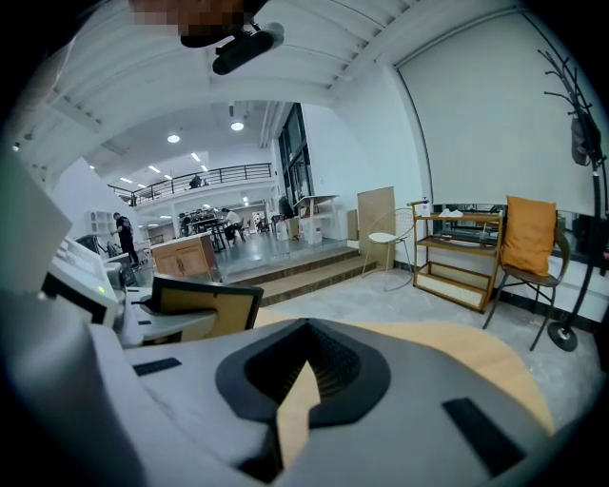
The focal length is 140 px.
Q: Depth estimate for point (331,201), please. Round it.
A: 2.3 meters
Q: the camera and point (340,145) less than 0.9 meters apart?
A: no
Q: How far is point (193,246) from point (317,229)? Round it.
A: 1.8 meters
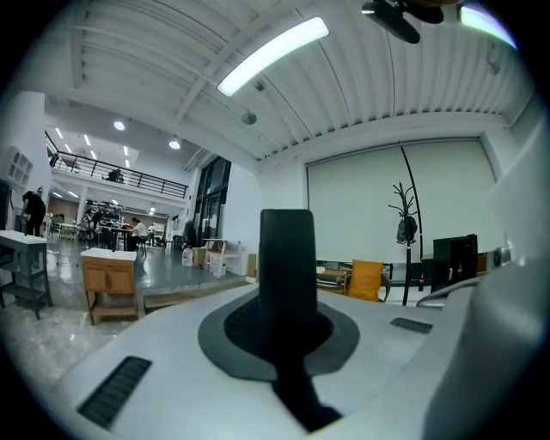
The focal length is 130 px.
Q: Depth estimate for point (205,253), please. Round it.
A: 3.1 meters
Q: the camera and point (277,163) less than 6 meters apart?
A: yes
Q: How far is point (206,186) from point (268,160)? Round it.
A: 3.6 meters
